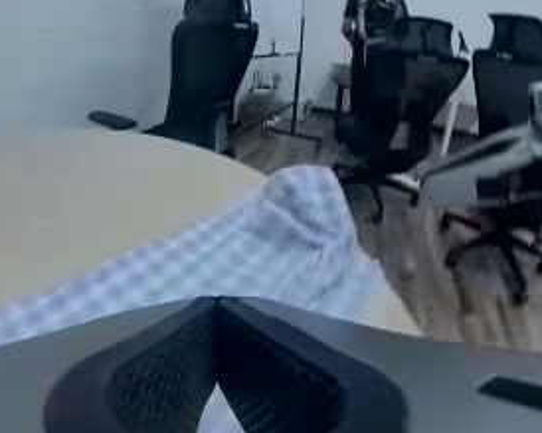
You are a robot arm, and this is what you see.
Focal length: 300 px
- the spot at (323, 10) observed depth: 3149 mm
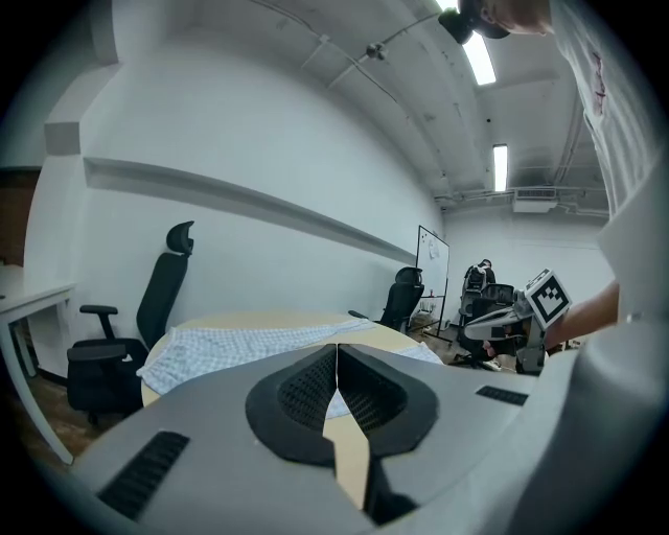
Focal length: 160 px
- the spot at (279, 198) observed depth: 1053 mm
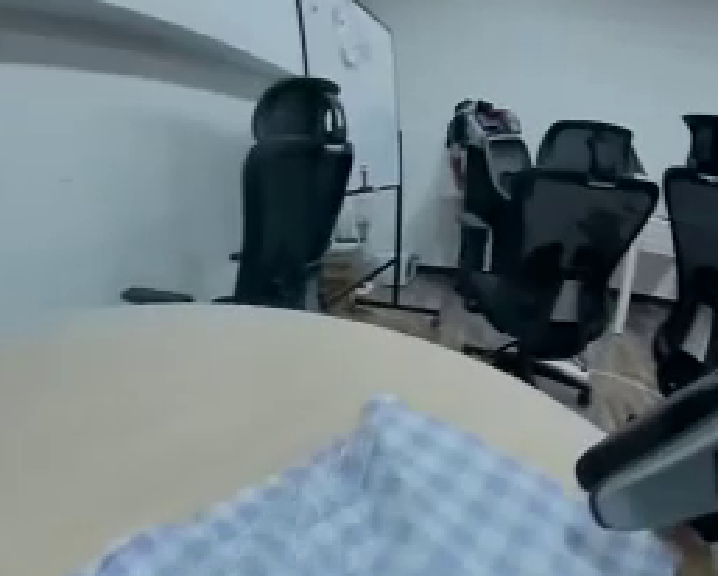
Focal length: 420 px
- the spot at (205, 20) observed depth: 1488 mm
